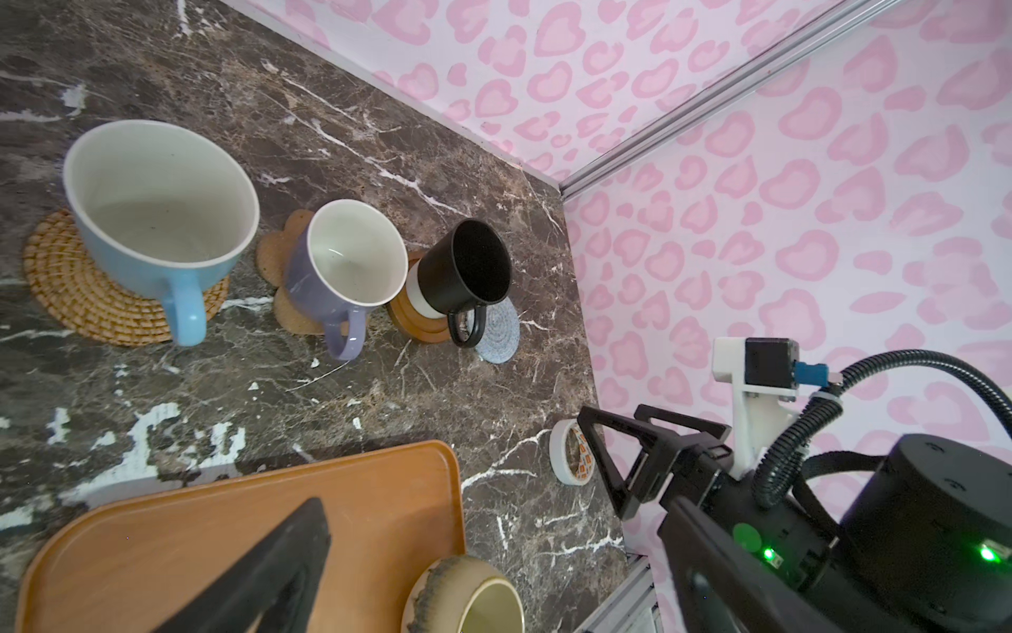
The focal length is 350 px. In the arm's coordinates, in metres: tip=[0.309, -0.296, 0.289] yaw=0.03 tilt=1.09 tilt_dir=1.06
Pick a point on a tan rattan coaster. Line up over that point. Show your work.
Tan rattan coaster: at (82, 297)
Going straight down, the gripper lands at: (237, 493)
Offset right in the image ≈ -0.117 m
Offset up in the image ≈ 0.117 m
Image right, in the arm's axes = (cos(yaw), sin(yaw)) = (cos(0.03), sin(0.03)) = (1.000, 0.030)
Image up, in the arm's axes = (-sin(yaw), cos(yaw)) = (-0.030, 1.000)
Move = offset right * image right + offset up * image up = -0.117 * (1.000, 0.030) + 0.117 * (-0.030, 1.000) = (-0.121, 0.113) m
Goal = tip + move = (0.309, -0.296) + (-0.121, 0.113) = (0.188, -0.183) m
Distance to move = sqrt((-0.121)^2 + 0.113^2) = 0.166 m
Lined up before moving (within 0.02 m)? 0.166 >= 0.02, so no
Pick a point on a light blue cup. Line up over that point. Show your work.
Light blue cup: at (159, 192)
Going straight down, the gripper lands at: (237, 493)
Offset right in the image ≈ -0.097 m
Offset up in the image ≈ 0.186 m
Image right, in the arm's axes = (cos(yaw), sin(yaw)) = (cos(0.03), sin(0.03)) = (1.000, 0.030)
Image up, in the arm's axes = (-sin(yaw), cos(yaw)) = (-0.030, 1.000)
Move = offset right * image right + offset up * image up = -0.097 * (1.000, 0.030) + 0.186 * (-0.030, 1.000) = (-0.103, 0.183) m
Goal = tip + move = (0.309, -0.296) + (-0.103, 0.183) = (0.206, -0.113) m
Distance to move = sqrt((-0.103)^2 + 0.183^2) = 0.210 m
Lined up before moving (within 0.02 m)? 0.210 >= 0.02, so no
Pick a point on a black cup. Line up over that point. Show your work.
Black cup: at (461, 293)
Going straight down, the gripper lands at: (237, 493)
Offset right in the image ≈ 0.132 m
Offset up in the image ≈ 0.167 m
Image right, in the arm's axes = (cos(yaw), sin(yaw)) = (cos(0.03), sin(0.03)) = (1.000, 0.030)
Image up, in the arm's axes = (-sin(yaw), cos(yaw)) = (-0.030, 1.000)
Move = offset right * image right + offset up * image up = 0.132 * (1.000, 0.030) + 0.167 * (-0.030, 1.000) = (0.127, 0.171) m
Goal = tip + move = (0.309, -0.296) + (0.127, 0.171) = (0.436, -0.125) m
Distance to move = sqrt(0.127^2 + 0.171^2) = 0.213 m
Lined up before moving (within 0.02 m)? 0.213 >= 0.02, so no
